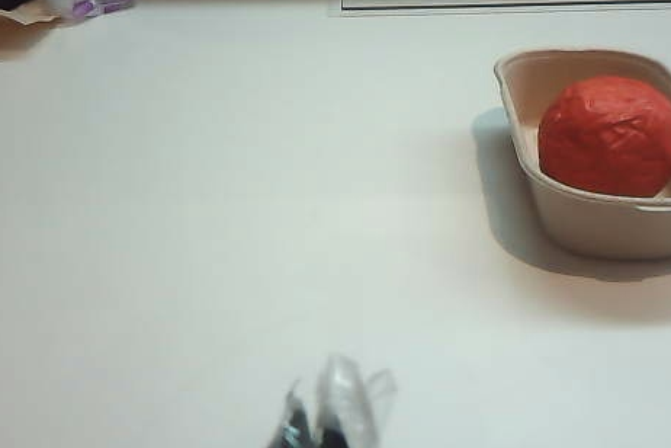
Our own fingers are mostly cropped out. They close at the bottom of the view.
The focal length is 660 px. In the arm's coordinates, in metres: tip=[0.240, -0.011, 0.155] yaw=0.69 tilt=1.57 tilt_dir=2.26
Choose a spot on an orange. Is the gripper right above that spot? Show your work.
Orange: at (610, 134)
Going straight down, the gripper lands: below the image
Gap right in the image ≈ 0.124 m
Gap up in the image ≈ 0.240 m
Image right, in the arm's axes = (cos(yaw), sin(yaw)) = (cos(0.69), sin(0.69)) = (0.771, 0.637)
Image up, in the arm's axes = (-sin(yaw), cos(yaw)) = (-0.637, 0.771)
Move = gap right · image right + gap up · image up = 0.124 · (0.771, 0.637) + 0.240 · (-0.637, 0.771) = (-0.057, 0.264) m
New position = tip + move = (0.240, -0.011) + (-0.057, 0.264) = (0.183, 0.253) m
Length of the move = √((-0.057)² + 0.264²) = 0.270 m
Lined up (within 0.02 m)? 0.270 ≥ 0.02, so no
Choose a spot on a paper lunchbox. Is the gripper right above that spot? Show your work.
Paper lunchbox: at (596, 226)
Going straight down, the gripper lands: below the image
Gap right in the image ≈ 0.112 m
Gap up in the image ≈ 0.207 m
Image right, in the arm's axes = (cos(yaw), sin(yaw)) = (cos(0.69), sin(0.69)) = (0.771, 0.637)
Image up, in the arm's axes = (-sin(yaw), cos(yaw)) = (-0.637, 0.771)
Move = gap right · image right + gap up · image up = 0.112 · (0.771, 0.637) + 0.207 · (-0.637, 0.771) = (-0.046, 0.231) m
New position = tip + move = (0.240, -0.011) + (-0.046, 0.231) = (0.194, 0.220) m
Length of the move = √((-0.046)² + 0.231²) = 0.236 m
Lined up (within 0.02 m)? 0.236 ≥ 0.02, so no
